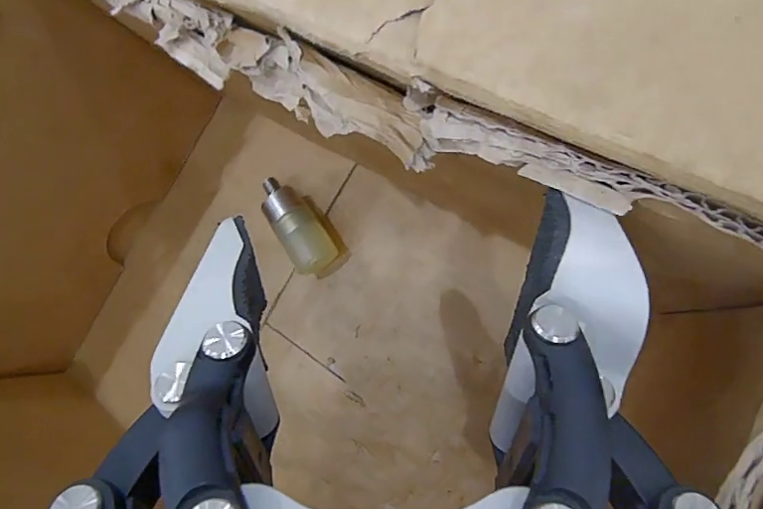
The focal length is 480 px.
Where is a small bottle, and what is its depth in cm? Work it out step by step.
Position in the image: (302, 237)
Edges: (270, 178), (324, 270)
Apparent size = sqrt((324 - 270)**2 + (270 - 178)**2) = 107 px
True size ~ 6.3 cm
Depth = focal length * true size / apparent size = 480 * 6.3 / 107 = 28.3 cm
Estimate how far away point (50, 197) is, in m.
0.262
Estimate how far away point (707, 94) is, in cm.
9.3
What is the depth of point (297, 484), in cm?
25.7
